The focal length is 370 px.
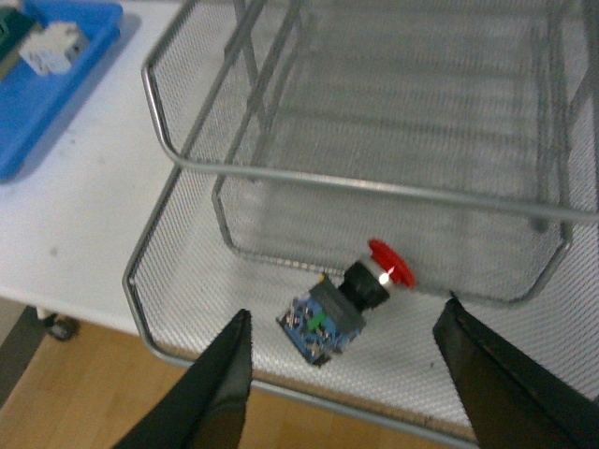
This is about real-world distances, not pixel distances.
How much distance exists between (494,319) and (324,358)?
0.506 feet

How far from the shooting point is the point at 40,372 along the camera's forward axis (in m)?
1.055

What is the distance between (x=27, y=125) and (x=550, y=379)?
56.3 cm

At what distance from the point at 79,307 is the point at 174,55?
0.858 ft

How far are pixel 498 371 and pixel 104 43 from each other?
24.27 inches

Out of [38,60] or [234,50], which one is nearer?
[234,50]

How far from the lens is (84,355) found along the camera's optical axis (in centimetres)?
106.3

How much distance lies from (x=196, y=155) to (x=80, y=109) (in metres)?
0.363

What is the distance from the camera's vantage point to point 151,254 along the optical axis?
0.761 feet

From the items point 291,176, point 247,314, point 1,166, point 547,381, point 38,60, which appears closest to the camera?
point 547,381

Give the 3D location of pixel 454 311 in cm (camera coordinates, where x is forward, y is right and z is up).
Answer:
(9.2, 3.8, -2.1)

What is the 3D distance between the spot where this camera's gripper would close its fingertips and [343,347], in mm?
130

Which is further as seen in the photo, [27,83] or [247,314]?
[27,83]

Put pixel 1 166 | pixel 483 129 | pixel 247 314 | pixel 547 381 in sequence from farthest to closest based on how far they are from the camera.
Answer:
pixel 1 166 > pixel 483 129 > pixel 247 314 > pixel 547 381

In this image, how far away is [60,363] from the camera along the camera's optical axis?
1062mm

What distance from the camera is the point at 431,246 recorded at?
32.6cm

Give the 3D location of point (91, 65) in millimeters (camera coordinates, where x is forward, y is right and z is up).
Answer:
(509, -288, 225)

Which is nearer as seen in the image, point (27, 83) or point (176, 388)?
point (176, 388)

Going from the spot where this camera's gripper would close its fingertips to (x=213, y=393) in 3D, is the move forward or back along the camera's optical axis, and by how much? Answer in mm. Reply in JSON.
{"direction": "back", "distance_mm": 31}

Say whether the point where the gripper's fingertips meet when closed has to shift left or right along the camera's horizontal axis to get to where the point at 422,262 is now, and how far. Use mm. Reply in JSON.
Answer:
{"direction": "right", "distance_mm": 98}

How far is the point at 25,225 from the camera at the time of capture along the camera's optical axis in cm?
41.4

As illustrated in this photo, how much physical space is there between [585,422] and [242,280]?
11.82 inches

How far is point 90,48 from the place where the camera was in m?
0.503

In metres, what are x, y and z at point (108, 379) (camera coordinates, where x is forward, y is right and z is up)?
(1.023, -0.531, -0.417)

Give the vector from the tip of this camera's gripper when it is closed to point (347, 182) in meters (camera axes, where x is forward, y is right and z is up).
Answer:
(0.095, 0.017, 0.047)

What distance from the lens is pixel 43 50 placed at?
1.650ft

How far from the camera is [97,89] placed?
49.7cm
